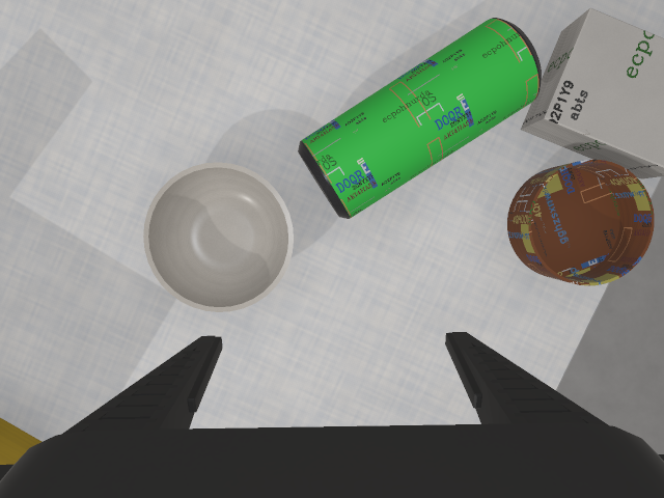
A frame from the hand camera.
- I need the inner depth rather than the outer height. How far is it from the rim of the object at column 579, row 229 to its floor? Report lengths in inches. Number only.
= 1.1
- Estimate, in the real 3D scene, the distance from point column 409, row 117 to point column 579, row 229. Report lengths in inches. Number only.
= 5.6
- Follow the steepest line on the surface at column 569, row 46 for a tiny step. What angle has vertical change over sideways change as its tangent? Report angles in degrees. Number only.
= 90
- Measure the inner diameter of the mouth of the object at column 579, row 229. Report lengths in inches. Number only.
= 2.7
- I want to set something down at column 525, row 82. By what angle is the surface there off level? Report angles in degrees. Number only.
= 36
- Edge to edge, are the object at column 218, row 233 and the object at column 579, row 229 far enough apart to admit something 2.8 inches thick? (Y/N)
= Y
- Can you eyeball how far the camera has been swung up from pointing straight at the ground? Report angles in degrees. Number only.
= 4
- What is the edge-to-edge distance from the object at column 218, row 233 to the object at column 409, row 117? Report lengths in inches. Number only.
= 0.9
